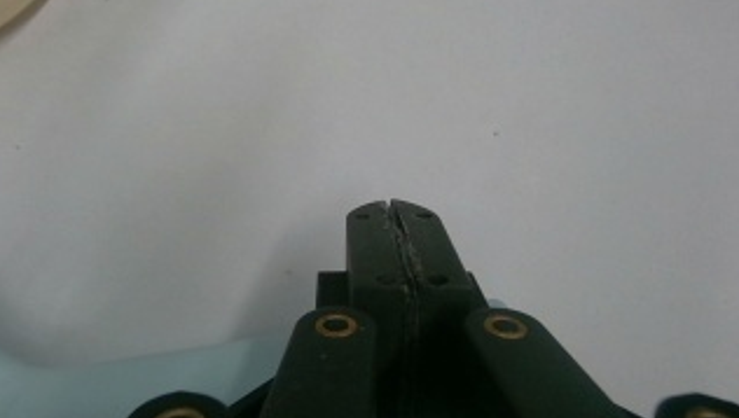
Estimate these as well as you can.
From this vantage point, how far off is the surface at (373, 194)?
approximately 14.2 centimeters
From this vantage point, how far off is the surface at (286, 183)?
approximately 14.0 centimeters
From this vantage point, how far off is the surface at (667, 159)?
approximately 16.0 centimeters
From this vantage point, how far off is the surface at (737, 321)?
approximately 14.2 centimeters
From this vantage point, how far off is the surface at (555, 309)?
approximately 13.6 centimeters
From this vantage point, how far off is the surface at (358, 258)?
approximately 8.5 centimeters
